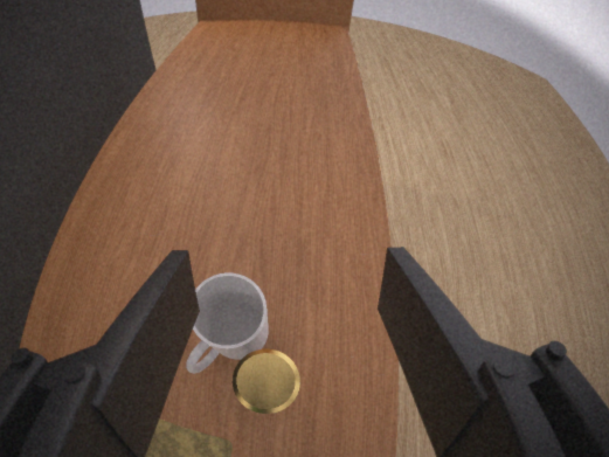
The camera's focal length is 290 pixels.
The camera's distance to the can at x=265, y=381 comes out to 20.2 centimeters.
The actual distance between the mug at x=228, y=319 and the point at x=125, y=214 is close to 24.9 centimeters.
Relative to the camera, the mug at x=228, y=319 sits at a depth of 34.9 centimeters.
Seen from the camera, of the point at x=125, y=214 and the point at x=88, y=288 the further one is the point at x=125, y=214.
The estimated depth of the point at x=297, y=264 from the camera is 40.3 centimeters.
